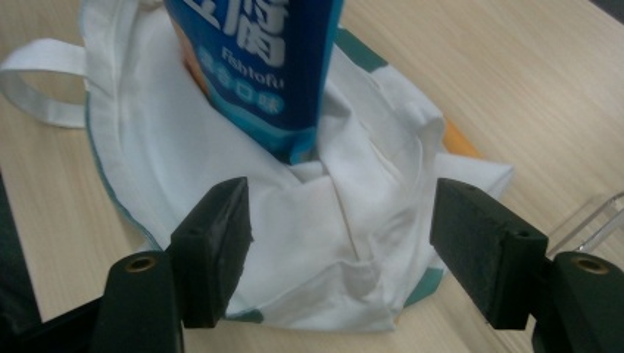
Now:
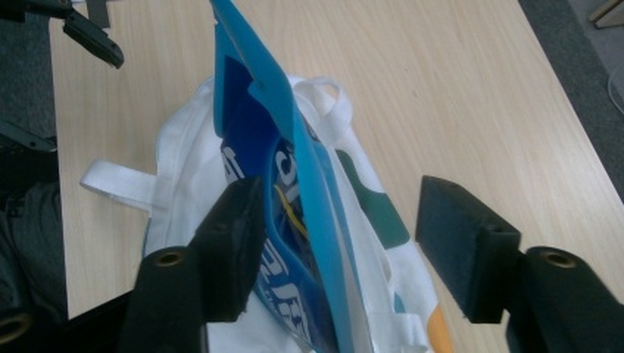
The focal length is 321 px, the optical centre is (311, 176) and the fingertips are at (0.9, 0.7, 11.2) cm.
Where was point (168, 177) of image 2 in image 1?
[103, 62]
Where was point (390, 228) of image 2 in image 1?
[365, 56]
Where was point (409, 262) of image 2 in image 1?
[397, 83]
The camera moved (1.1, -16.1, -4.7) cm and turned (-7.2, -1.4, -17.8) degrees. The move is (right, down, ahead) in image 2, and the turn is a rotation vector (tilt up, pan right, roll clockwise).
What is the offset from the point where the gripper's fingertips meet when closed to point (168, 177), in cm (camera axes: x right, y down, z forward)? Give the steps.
In image 1: (103, 62)
Lens distortion: small
Corrected for the turn = (103, 62) rotated by (7.2, 1.4, 17.8) degrees = (154, -45)
Parallax in y = -45 - 177 = -222 px
Pixels from centre = -45 - 176 = -221 px
Depth = (focal length * move down - pixels from centre * move ahead) / parallax = (321 * (-16.1) - (-221) * (-4.7)) / (-222) = (-5168.1 - 1038.7) / (-222) = -6206.8 / (-222) = 28.0 cm
Right of the camera = (x - centre x) * depth / focal length = (168 - 311) * 28.0 / 321 = -12.5 cm
Down from the camera = (y - centre y) * depth / focal length = (177 - 176) * 28.0 / 321 = 0.1 cm
From the fingertips = (right, down, depth) - fingertips = (-12.5, 0.1, 28.0) - (0.9, 0.7, 11.2) = (-13.4, -0.6, 16.8) cm
Between the fingers? no
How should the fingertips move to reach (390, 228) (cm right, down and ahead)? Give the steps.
In image 1: (365, 56)
Lens distortion: small
Corrected for the turn = (365, 56) rotated by (7.2, 1.4, 17.8) degrees = (419, 33)
Parallax in y = 33 - 228 = -195 px
Pixels from centre = 33 - 176 = -143 px
Depth = (focal length * move down - pixels from centre * move ahead) / parallax = (321 * (-16.1) - (-143) * (-4.7)) / (-195) = (-5168.1 - 672.1) / (-195) = -5840.2 / (-195) = 29.9 cm
Right of the camera = (x - centre x) * depth / focal length = (390 - 311) * 29.9 / 321 = 7.4 cm
Down from the camera = (y - centre y) * depth / focal length = (228 - 176) * 29.9 / 321 = 4.8 cm
From the fingertips = (right, down, depth) - fingertips = (7.4, 4.8, 29.9) - (0.9, 0.7, 11.2) = (6.5, 4.1, 18.7) cm
Between the fingers? no
